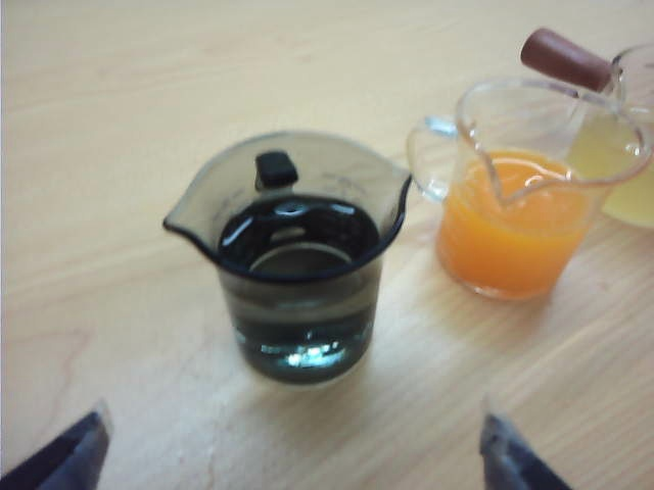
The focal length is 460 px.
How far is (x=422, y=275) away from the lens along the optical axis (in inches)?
7.23

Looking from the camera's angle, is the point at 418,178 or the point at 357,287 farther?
the point at 418,178

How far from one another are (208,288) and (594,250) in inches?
6.20

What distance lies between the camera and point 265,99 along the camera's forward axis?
0.267 metres

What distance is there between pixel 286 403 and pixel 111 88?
0.722 feet

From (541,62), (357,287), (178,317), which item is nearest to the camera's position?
(357,287)

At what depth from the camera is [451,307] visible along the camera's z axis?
0.174m

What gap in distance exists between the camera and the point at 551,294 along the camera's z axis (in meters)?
0.179

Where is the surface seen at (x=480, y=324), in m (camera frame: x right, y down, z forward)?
(0.053, 0.028, 0.169)

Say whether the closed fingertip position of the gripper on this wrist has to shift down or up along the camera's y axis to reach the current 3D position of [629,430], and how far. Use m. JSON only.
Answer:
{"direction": "down", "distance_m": 0.019}

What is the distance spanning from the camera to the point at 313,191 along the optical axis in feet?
0.483

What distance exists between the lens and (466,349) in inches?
6.38

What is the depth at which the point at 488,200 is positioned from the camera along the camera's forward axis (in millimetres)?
151

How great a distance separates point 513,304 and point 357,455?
0.082 meters

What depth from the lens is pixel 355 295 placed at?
0.395 ft

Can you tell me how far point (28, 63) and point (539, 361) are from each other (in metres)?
0.330

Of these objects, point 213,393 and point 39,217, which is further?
point 39,217

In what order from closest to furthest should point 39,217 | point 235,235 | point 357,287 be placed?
point 357,287 → point 235,235 → point 39,217

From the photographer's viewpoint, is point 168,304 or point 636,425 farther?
point 168,304

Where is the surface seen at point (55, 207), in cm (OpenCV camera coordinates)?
(-12.3, -1.7, 20.5)

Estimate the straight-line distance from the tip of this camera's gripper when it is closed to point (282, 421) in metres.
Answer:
0.052

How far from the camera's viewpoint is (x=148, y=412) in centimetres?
14.5

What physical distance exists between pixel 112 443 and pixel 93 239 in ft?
0.291

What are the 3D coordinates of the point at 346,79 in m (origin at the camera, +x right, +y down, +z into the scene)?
(0.007, -0.103, 0.285)

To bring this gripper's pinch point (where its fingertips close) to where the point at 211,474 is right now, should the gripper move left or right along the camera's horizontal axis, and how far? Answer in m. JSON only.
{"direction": "left", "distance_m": 0.026}

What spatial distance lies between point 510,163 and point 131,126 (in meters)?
0.191

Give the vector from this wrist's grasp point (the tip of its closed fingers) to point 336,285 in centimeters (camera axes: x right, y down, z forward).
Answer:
(1.0, -2.9, 1.6)
